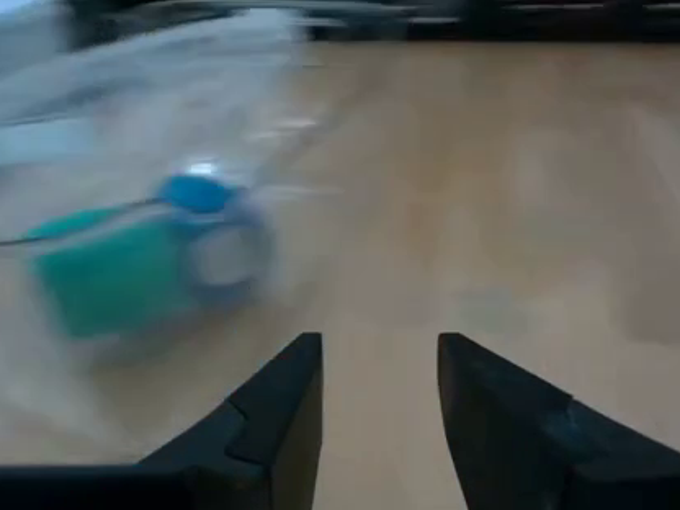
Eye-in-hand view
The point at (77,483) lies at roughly 3.4 cm from the camera.
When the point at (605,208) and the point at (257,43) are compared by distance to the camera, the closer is the point at (257,43).
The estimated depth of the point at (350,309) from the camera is 25.4 cm.
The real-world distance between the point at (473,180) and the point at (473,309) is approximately 12.5 cm.
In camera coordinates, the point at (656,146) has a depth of 37.4 cm.
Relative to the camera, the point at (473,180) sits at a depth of 34.6 cm.
